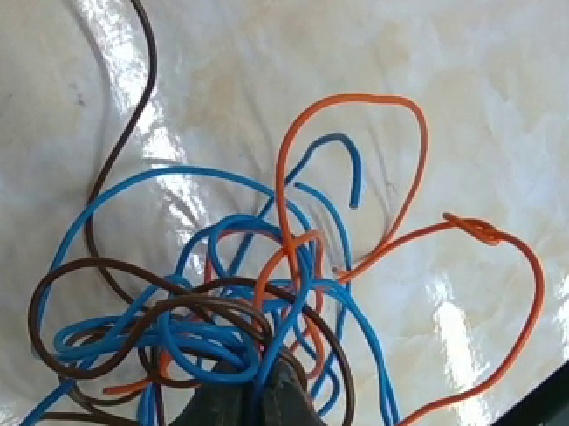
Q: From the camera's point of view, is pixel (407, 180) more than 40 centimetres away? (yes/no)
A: no
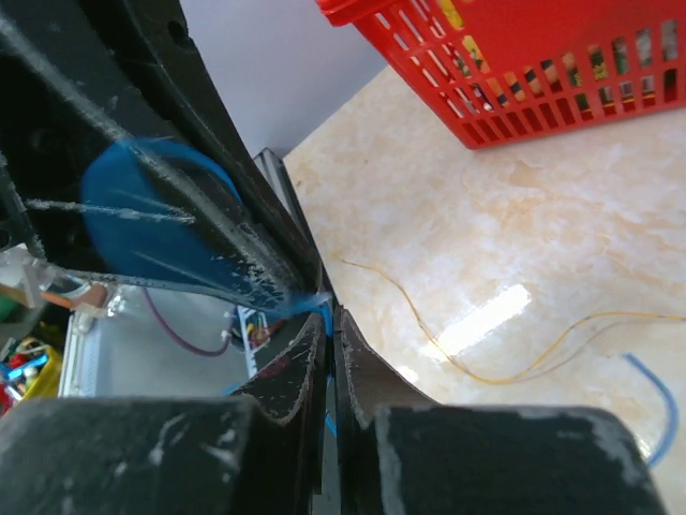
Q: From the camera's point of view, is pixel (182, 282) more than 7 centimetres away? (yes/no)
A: yes
